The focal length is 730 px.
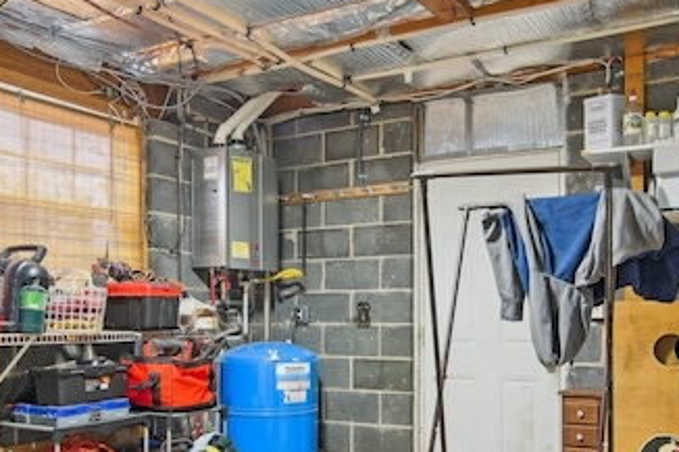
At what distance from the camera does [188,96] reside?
4.65 meters

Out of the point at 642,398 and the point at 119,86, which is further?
the point at 119,86

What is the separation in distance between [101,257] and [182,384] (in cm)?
90

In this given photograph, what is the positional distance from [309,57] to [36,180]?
1.56 m

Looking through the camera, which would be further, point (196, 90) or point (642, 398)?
point (196, 90)

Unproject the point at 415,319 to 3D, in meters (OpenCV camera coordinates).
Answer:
(0.50, 0.61, 4.69)

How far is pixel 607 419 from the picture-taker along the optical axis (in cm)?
248

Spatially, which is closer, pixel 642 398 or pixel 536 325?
pixel 536 325

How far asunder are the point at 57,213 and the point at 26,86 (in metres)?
0.66

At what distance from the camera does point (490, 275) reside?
4.45m

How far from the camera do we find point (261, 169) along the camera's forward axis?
197 inches

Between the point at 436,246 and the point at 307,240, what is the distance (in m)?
0.97

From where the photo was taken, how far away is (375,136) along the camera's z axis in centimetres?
495

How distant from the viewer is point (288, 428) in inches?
171

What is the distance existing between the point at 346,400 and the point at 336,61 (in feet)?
7.24

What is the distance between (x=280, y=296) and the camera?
17.1ft

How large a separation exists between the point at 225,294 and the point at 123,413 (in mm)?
1407

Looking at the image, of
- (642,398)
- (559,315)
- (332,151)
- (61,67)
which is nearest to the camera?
(559,315)

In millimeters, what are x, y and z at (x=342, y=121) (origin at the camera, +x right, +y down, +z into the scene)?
(28, -696, 5085)

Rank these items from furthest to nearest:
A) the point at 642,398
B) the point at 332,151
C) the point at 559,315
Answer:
the point at 332,151 → the point at 642,398 → the point at 559,315

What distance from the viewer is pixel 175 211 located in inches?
186

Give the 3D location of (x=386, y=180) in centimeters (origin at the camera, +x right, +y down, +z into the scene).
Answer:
(31, -29, 488)

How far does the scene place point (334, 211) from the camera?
5064 mm
